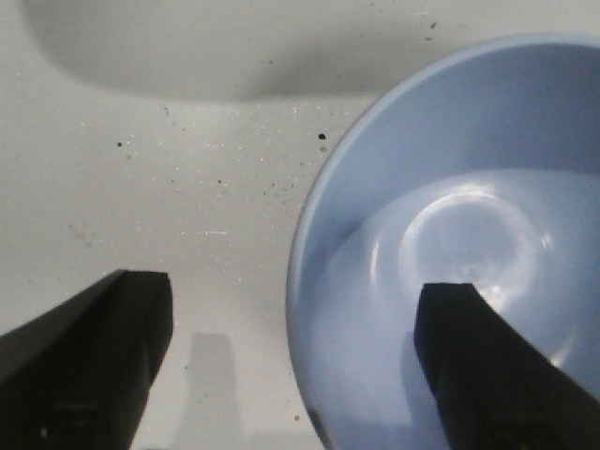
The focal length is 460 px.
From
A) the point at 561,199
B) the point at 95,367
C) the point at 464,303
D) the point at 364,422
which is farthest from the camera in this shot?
the point at 561,199

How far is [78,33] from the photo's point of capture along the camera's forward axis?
17.3 centimetres

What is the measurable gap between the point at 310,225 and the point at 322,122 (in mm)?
66

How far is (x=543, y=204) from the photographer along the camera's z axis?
17.0cm

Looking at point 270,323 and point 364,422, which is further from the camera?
point 270,323

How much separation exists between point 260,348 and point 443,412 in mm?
96

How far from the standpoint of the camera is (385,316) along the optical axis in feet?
0.550

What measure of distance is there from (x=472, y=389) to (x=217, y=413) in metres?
0.124

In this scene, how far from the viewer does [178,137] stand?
0.174 meters

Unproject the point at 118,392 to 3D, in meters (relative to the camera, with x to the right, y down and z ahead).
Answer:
(-0.030, 0.031, 0.076)

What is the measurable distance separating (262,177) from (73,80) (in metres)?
0.079

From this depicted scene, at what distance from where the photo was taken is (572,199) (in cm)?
16.7

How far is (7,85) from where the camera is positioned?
173mm

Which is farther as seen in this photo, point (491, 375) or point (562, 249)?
point (562, 249)

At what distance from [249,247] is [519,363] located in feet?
0.361

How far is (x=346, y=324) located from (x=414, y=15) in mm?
115

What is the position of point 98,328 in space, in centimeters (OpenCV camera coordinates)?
(-3.8, 2.4, 8.8)

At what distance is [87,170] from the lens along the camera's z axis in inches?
6.82

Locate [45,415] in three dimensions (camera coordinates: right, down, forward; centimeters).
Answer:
(-3.9, 3.2, 7.0)

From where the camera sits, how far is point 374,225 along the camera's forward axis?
6.57 inches

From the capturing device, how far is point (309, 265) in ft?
0.419

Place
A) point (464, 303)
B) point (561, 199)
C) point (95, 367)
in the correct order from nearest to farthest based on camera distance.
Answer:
1. point (95, 367)
2. point (464, 303)
3. point (561, 199)
